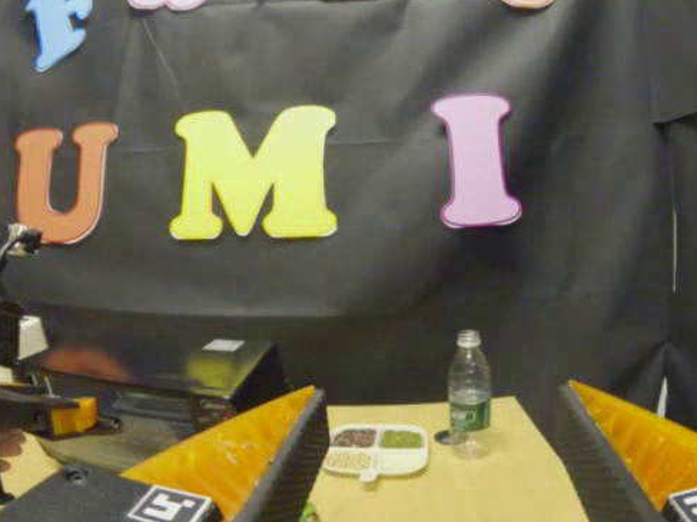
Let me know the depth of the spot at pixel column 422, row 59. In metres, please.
The camera is 0.869 m from the spot at pixel column 422, row 59.
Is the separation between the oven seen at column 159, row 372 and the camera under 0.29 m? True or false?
False.
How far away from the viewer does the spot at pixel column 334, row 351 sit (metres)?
About 0.930 m.
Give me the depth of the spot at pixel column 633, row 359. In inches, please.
Approximately 34.2 in.
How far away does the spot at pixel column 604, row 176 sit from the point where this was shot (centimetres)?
Close to 84.5 cm.
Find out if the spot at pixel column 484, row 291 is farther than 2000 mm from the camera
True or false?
False.
